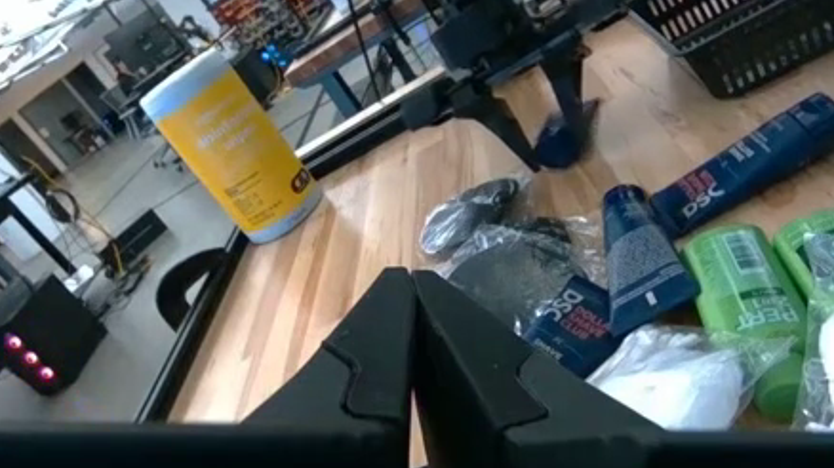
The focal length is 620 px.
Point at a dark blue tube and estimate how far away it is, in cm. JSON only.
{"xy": [808, 130], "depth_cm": 32.0}
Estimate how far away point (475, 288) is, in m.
0.385
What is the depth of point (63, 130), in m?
5.189
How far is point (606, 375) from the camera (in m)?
0.279
